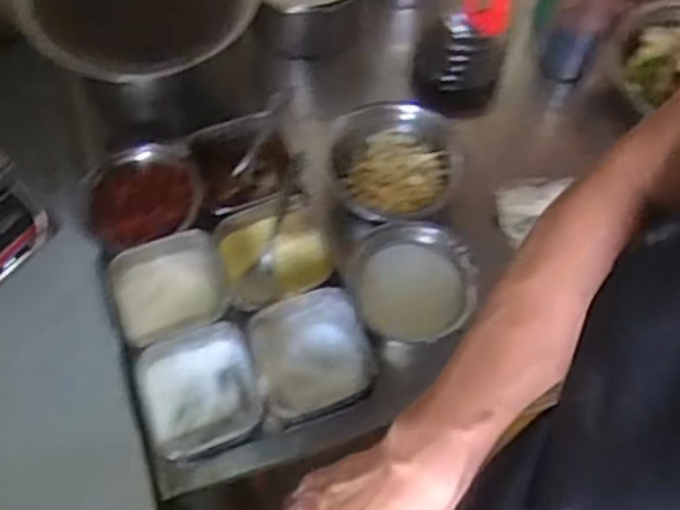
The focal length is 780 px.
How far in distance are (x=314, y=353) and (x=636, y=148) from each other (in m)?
0.382

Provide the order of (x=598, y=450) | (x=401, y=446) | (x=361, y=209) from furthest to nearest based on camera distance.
1. (x=361, y=209)
2. (x=401, y=446)
3. (x=598, y=450)

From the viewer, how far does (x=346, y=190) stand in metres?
0.845

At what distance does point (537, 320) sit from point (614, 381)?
0.373ft

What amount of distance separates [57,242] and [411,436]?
468mm

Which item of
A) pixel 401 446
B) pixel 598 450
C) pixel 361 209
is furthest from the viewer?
pixel 361 209

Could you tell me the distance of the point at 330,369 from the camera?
748 mm

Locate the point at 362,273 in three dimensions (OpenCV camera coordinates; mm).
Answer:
(21, 18, 777)

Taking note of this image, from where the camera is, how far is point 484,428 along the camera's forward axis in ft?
1.604

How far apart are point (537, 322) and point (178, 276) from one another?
1.361ft

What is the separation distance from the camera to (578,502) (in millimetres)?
434

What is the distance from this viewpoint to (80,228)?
799 mm

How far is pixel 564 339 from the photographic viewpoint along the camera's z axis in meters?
0.494

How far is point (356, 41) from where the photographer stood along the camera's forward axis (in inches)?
37.98

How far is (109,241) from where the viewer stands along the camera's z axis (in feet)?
2.649

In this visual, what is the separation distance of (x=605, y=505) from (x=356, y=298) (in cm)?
40.0

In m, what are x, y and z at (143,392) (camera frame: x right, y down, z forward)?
(-0.197, 0.136, 0.767)

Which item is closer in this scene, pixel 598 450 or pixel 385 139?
pixel 598 450

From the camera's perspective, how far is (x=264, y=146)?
870 mm

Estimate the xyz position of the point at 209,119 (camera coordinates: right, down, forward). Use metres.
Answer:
(-0.160, -0.165, 0.924)

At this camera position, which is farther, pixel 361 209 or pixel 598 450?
pixel 361 209

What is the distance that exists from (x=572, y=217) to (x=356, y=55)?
55.8cm
